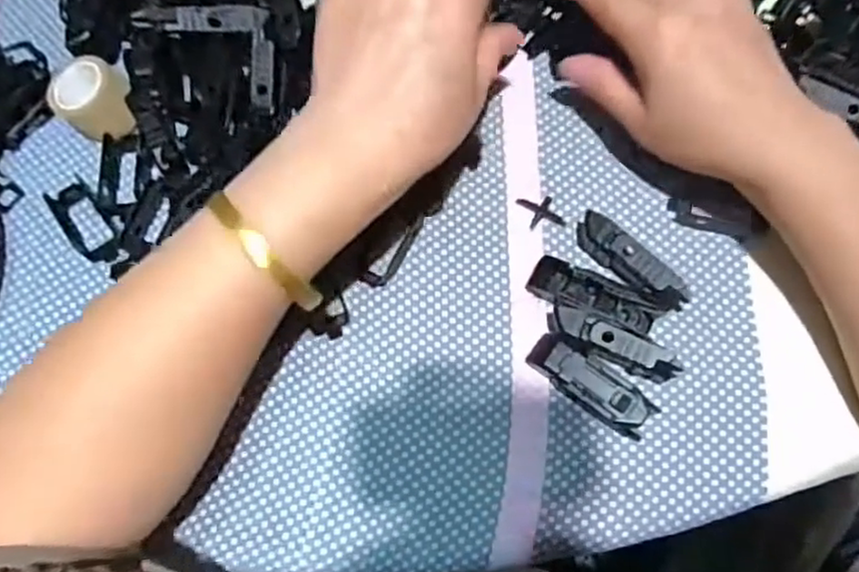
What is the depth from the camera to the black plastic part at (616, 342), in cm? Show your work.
Edge pixels: (552, 311), (679, 373)
True span across the view: about 6.9 cm
Apparent span = sqrt((679 - 552)^2 + (373 - 311)^2) = 141 px
Focal length: about 670 px
Depth = focal length * true span / apparent span = 670 * 6.9 / 141 = 32.8 cm
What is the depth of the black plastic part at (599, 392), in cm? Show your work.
Edge pixels: (537, 344), (646, 423)
True span across the view: about 6.6 cm
Apparent span = sqrt((646 - 537)^2 + (423 - 344)^2) = 135 px
Depth = focal length * true span / apparent span = 670 * 6.6 / 135 = 32.8 cm
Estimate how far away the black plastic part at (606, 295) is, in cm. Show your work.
Edge pixels: (535, 267), (665, 314)
True span across the view: about 7.0 cm
Apparent span = sqrt((665 - 535)^2 + (314 - 267)^2) = 138 px
Depth = focal length * true span / apparent span = 670 * 7.0 / 138 = 34.0 cm
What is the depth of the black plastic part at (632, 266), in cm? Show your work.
Edge pixels: (579, 221), (683, 305)
True span across the view: about 6.7 cm
Apparent span = sqrt((683 - 579)^2 + (305 - 221)^2) = 134 px
Depth = focal length * true span / apparent span = 670 * 6.7 / 134 = 33.5 cm
